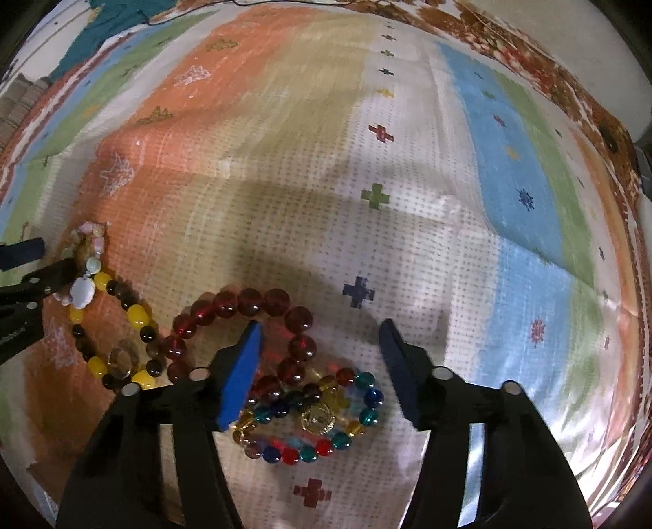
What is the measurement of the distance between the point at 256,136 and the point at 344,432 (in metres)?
0.184

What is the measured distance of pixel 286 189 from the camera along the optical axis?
13.9cm

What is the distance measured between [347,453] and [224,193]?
6.26 inches

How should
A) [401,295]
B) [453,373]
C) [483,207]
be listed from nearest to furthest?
1. [453,373]
2. [401,295]
3. [483,207]

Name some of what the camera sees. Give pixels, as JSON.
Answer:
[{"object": "red bracelet", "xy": [228, 303]}]

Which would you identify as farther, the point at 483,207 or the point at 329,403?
the point at 483,207

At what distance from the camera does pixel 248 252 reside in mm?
127

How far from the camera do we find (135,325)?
106 millimetres

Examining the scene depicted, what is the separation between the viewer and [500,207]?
0.154m

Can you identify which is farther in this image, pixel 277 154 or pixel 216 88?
pixel 216 88

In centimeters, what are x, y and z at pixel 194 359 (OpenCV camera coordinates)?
(-6.7, 4.8, 10.9)

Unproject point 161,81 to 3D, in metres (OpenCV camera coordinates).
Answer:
(-0.173, -0.195, 0.167)

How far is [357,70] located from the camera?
0.187 m

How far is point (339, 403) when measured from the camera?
0.358 ft

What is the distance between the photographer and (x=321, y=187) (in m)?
0.141

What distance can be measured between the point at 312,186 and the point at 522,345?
0.175m

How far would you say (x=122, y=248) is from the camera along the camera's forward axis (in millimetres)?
119

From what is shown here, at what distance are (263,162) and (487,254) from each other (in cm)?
15.2
